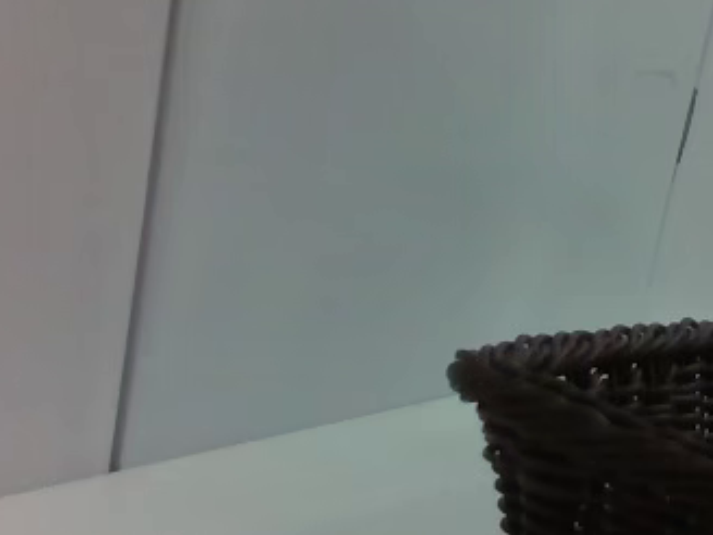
Which is nearer in depth, point (101, 370) or point (496, 48)? Reply in plain English. Answer: Point (101, 370), it seems.
Let me know the depth of point (498, 1). Use cm. A rough figure will do. Reply in plain English. Answer: Approximately 57 centimeters.
Of point (344, 488) and point (479, 285), which has the smaller depth? Reply in plain English. Answer: It looks like point (344, 488) is nearer.
Would you say point (48, 518) is behind point (555, 159), depth-wise, from the camera's view? Return a boolean. Answer: False
Please estimate how far point (344, 488) lies from point (498, 1). Use cm. A rough figure will do. Reply in plain English. Answer: The distance is about 22 centimeters.
Give the 3D distance separating point (479, 285) and point (48, 518). Use cm. A rough figure will do. Reply in plain English. Answer: Somewhere around 25 centimeters.
